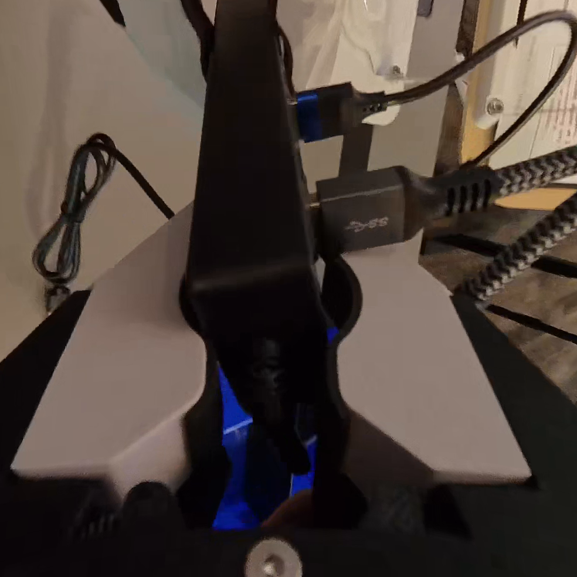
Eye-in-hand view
I want to know how far the grey plug at column 365, row 218 is from the camera. In m, please. Round it. Answer in JSON.

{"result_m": 0.10}

Next: the spot at column 68, row 63 or the hub at column 243, row 169, which is closer to the camera? Answer in JSON.

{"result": "hub at column 243, row 169"}

Seen from the camera, which is farther off, the spot at column 251, row 178 or the spot at column 316, row 74? Answer in JSON.

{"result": "spot at column 316, row 74"}

Which is at a greater distance from the camera, the spot at column 2, row 424 or the spot at column 231, row 382? Answer in JSON.

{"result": "spot at column 231, row 382"}

